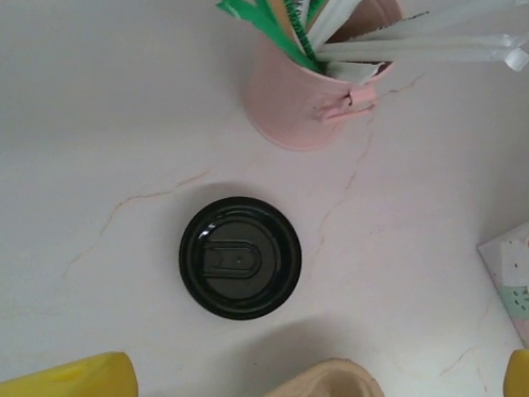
Operator: Left or right: which way must the jaws travel to line up with the pink cup?
Robot: left
Operator: I need to know whether the black lid is less than 40 centimeters from the hand's fingertips. Reply YES or NO.
Robot: YES
Operator: How far must you still advance to be level with the pink cup?
Robot: 22.4 centimeters
